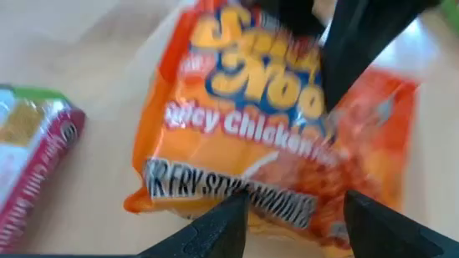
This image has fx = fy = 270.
The planar move that aligns the end effector with the packet at (42, 121) is fourteen centimetres to the left and two centimetres up.
Measured along the approach axis, the fingertips are short of the packet at (42, 121) by five centimetres.
